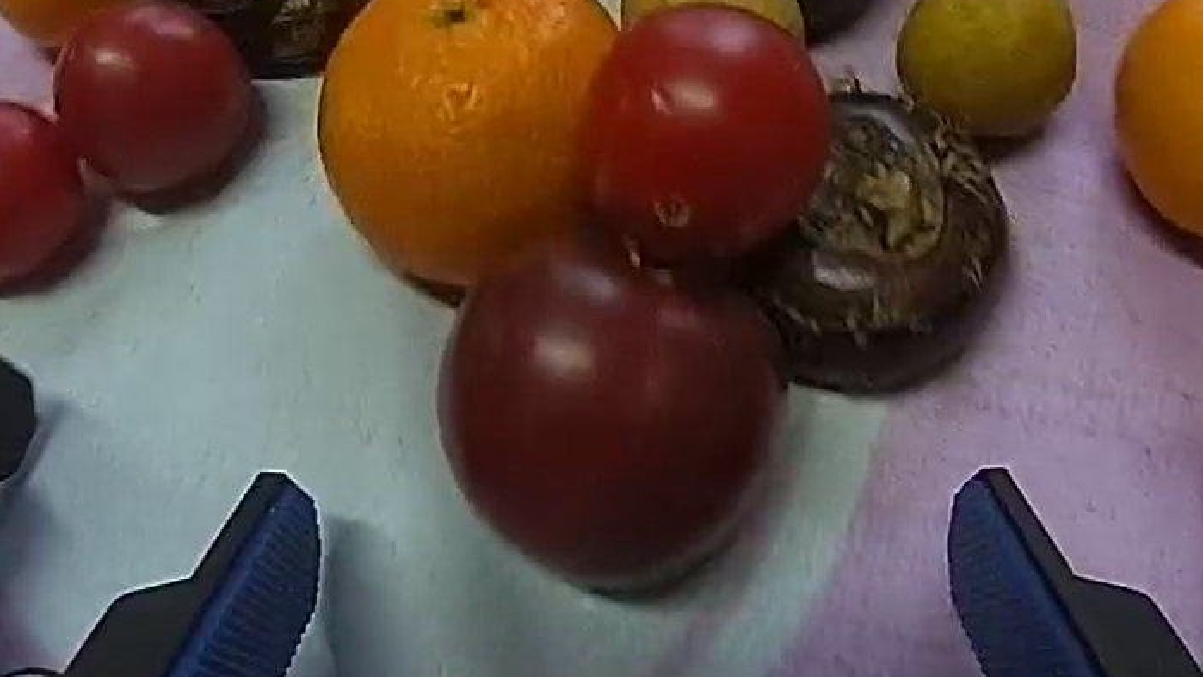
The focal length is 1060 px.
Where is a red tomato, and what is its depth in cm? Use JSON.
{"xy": [711, 131], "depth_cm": 11.2}
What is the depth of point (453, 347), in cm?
11.5
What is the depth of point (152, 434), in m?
0.140
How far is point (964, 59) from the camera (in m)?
0.144
